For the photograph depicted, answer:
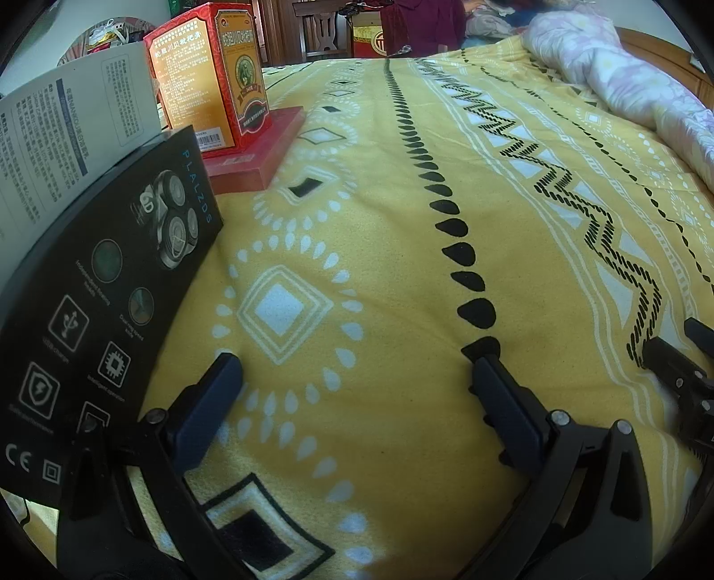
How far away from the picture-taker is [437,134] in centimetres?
24.4

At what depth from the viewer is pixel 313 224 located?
0.15 metres

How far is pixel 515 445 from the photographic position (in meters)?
0.06

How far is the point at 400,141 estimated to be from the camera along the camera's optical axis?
0.746 ft

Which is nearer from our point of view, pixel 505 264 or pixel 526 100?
pixel 505 264

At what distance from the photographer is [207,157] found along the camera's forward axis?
0.665 ft

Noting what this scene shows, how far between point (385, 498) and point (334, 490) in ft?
0.05

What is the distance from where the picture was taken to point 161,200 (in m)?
0.10

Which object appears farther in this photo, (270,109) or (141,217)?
(270,109)

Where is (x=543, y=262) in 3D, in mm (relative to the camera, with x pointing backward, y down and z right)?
(-125, -12, 105)

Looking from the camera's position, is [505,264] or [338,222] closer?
[505,264]

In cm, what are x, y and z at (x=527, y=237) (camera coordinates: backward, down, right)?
(-13.7, -2.7, 10.3)

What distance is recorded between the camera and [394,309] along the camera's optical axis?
0.369 feet

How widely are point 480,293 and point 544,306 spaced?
35mm

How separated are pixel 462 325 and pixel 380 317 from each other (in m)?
0.04

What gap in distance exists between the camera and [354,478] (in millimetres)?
68

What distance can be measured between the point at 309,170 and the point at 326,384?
0.509ft

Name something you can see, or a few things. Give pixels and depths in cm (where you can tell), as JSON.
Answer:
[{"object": "orange-and-red snack box", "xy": [214, 76], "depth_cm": 14.4}, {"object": "white printed box", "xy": [67, 130]}, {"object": "flat red box", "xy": [263, 152], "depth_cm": 19.4}, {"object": "black shaver box", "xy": [98, 286]}]
